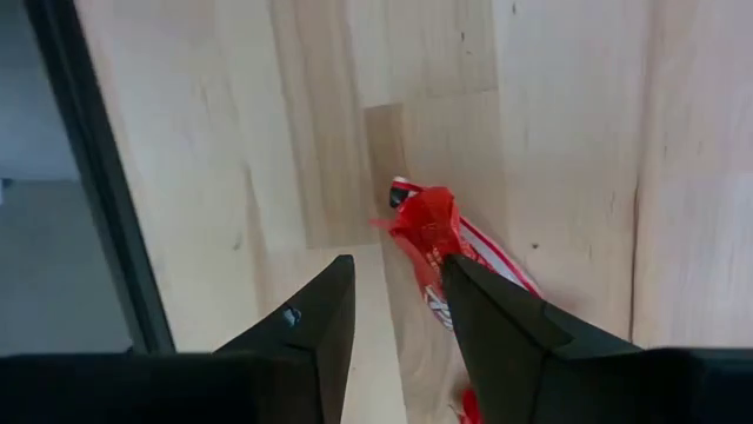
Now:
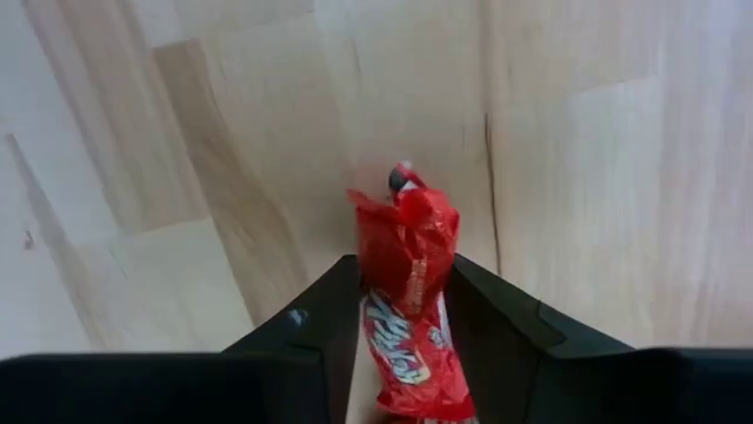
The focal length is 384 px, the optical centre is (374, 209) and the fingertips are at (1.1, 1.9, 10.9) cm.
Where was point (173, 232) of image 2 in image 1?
[347, 252]
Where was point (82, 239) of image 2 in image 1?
[276, 247]
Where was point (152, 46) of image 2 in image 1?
[364, 106]
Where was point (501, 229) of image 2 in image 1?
[639, 293]
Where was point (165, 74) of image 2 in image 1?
[369, 128]
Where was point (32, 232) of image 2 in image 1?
[241, 237]
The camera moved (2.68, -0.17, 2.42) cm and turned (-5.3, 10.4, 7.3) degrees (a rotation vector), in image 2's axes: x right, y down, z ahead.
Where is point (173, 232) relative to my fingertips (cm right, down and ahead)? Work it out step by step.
In image 1: (347, 252)
Lens distortion: small
With the camera's turn undone = (347, 252) rotated by (5.3, -10.4, -7.3) degrees = (279, 225)
Disparity in x = 279 - 173 = 106 px
Pixels from centre = 279 - 374 = -95 px
Depth = (focal length * move right - pixels from centre * move ahead) / disparity = (384 * 2.68 - (-95) * 2.42) / 106 = (1029.12 - (-229.9)) / 106 = 1259.02 / 106 = 11.9 cm
Right of the camera = (x - centre x) * depth / focal length = (173 - 374) * 11.9 / 384 = -6.2 cm
Down from the camera = (y - centre y) * depth / focal length = (232 - 209) * 11.9 / 384 = 0.7 cm
Offset = (right, down, depth) - fingertips = (-6.2, 0.7, 11.9) - (1.1, 1.9, 10.9) = (-7.3, -1.2, 1.0) cm
Would closing now pinch that exact spot? no
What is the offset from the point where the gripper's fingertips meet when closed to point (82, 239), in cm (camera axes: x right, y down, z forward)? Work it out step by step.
In image 1: (276, 247)
Lens distortion: small
With the camera's turn undone = (276, 247) rotated by (5.3, -10.4, -7.3) degrees = (202, 230)
Disparity in x = 202 - 82 = 120 px
Pixels from centre = 202 - 374 = -172 px
Depth = (focal length * move right - pixels from centre * move ahead) / disparity = (384 * 2.68 - (-172) * 2.42) / 120 = (1029.12 - (-416.24)) / 120 = 1445.36 / 120 = 12.0 cm
Right of the camera = (x - centre x) * depth / focal length = (82 - 374) * 12.0 / 384 = -9.1 cm
Down from the camera = (y - centre y) * depth / focal length = (239 - 209) * 12.0 / 384 = 0.9 cm
Offset = (right, down, depth) - fingertips = (-9.1, 0.9, 12.0) - (1.1, 1.9, 10.9) = (-10.2, -1.0, 1.1) cm
Would closing now pinch that exact spot? no
